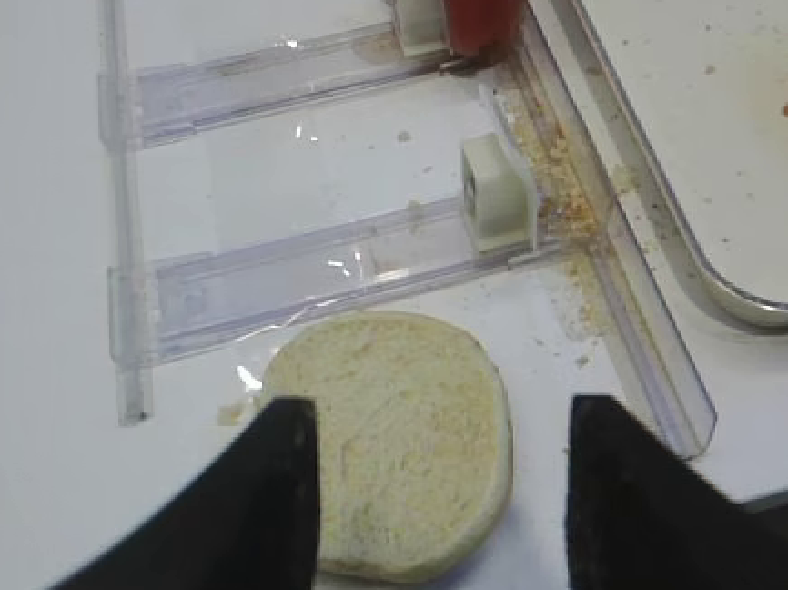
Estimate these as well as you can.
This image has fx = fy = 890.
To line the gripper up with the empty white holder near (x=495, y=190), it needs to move 0.020 metres right.
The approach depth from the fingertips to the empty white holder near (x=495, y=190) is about 0.181 metres.
